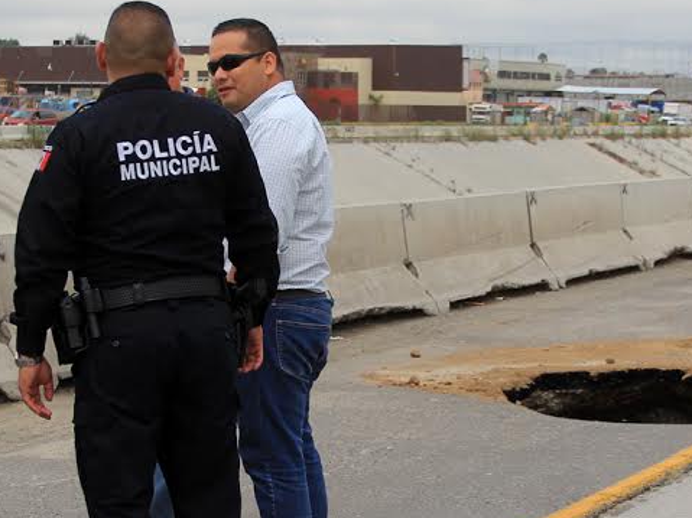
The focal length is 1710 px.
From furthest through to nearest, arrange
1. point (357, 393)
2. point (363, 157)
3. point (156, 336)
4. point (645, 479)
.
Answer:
point (363, 157) > point (357, 393) > point (645, 479) > point (156, 336)

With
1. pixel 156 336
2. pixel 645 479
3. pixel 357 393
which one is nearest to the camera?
pixel 156 336

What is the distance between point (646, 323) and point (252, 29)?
28.9 feet

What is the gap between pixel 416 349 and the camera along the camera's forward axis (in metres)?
12.9

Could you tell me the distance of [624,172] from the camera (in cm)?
3710

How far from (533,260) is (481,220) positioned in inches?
36.9

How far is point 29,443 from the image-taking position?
9163mm

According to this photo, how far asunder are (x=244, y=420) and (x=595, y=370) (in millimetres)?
6118

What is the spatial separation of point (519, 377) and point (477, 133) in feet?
90.1

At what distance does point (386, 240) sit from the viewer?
49.0 feet

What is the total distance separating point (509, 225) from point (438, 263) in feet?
5.25

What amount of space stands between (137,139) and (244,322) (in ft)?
2.35

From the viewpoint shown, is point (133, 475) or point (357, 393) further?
point (357, 393)

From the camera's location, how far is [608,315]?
14.9 meters

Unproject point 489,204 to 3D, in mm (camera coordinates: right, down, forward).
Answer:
(1393, -533, 16702)

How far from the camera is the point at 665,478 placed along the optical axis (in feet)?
26.6

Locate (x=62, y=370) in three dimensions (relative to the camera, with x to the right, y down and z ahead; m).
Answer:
(-1.82, 0.72, 11.03)

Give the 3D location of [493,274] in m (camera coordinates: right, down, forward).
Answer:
(1.41, 0.15, 16.36)

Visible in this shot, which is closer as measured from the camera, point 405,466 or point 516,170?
point 405,466

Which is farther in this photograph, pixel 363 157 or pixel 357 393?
pixel 363 157

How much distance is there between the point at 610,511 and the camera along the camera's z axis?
7.44m

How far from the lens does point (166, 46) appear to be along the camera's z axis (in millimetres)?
5049

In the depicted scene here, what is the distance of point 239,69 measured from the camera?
5.91 m
